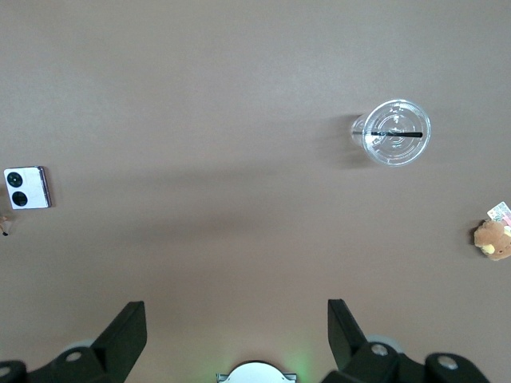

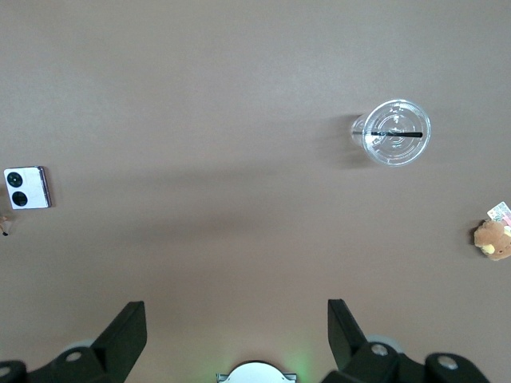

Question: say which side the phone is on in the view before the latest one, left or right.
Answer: left

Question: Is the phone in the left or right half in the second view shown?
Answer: left

